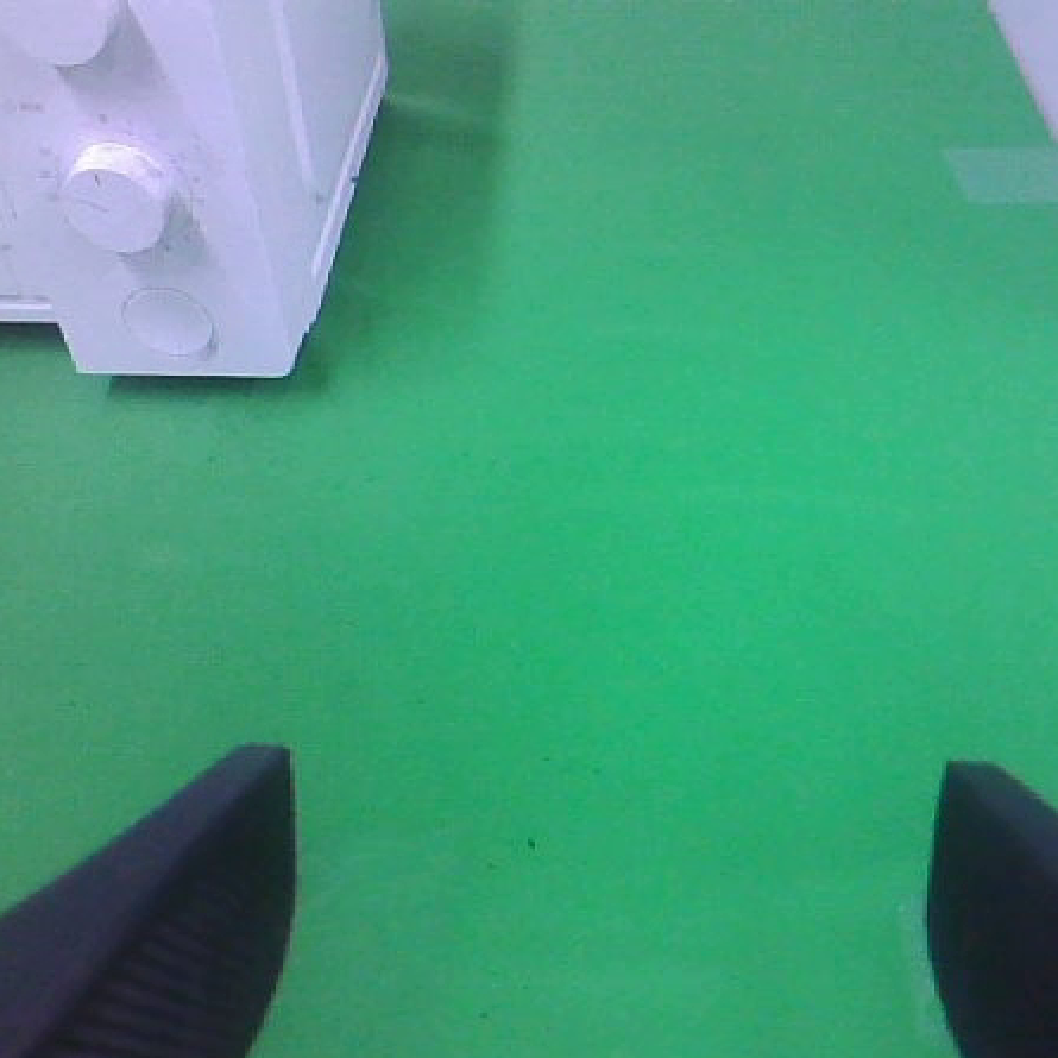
1. Determine the physical width of the small round button at [167, 322]. Use a full sentence.
From the image, the width of the small round button at [167, 322] is estimated at 3.4 centimetres.
2. what is distance of the small round button at [167, 322] to the camera
Use a full sentence.
The picture puts the small round button at [167, 322] at a depth of 48.8 centimetres.
